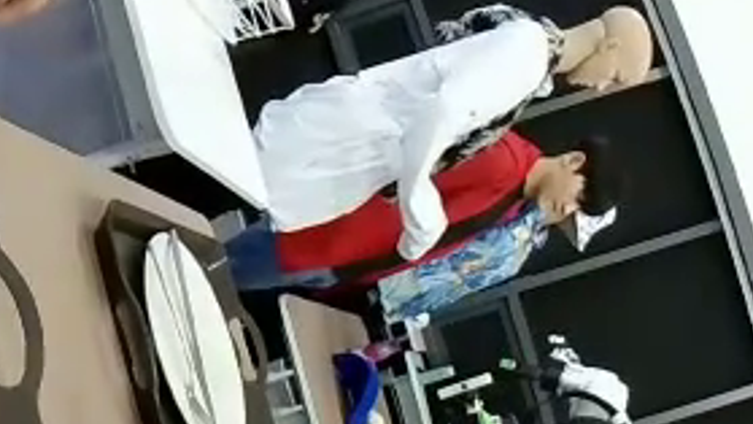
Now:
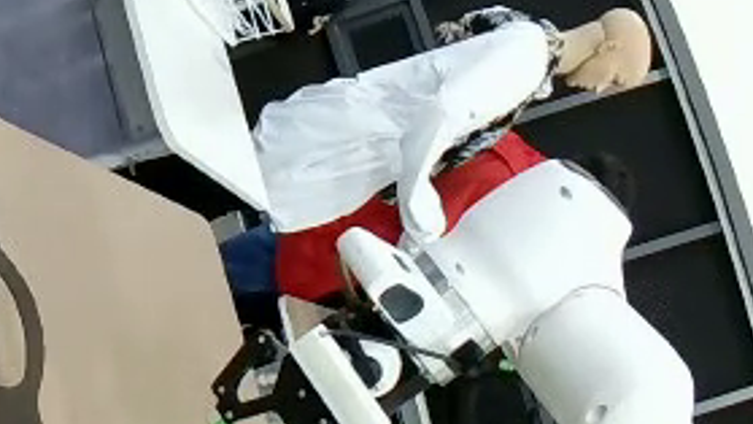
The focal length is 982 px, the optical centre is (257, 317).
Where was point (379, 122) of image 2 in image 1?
[380, 121]
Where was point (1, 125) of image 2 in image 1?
[1, 124]
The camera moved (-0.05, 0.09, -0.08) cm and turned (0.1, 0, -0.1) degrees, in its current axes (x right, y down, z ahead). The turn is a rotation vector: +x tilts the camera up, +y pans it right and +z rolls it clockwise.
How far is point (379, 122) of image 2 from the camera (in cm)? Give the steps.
Same point in image 1: (380, 121)
Lens distortion: small
Without the rotation = (380, 121) rotated by (-0.1, 0, 0.1) degrees = (380, 123)
Parallax in x = 380 - 379 = 1 px, too small to triangulate
Estimated depth: about 200.2 cm
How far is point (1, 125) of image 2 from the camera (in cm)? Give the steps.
Same point in image 1: (1, 124)
Lens distortion: too large to triangulate
Estimated depth: about 77.4 cm
